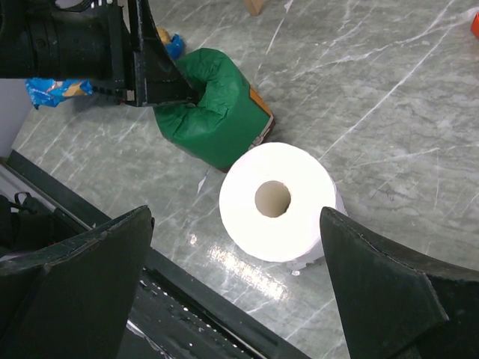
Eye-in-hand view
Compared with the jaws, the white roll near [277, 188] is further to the right in the image.
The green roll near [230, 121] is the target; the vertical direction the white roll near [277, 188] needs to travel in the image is up.
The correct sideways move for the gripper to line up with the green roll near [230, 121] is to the left.
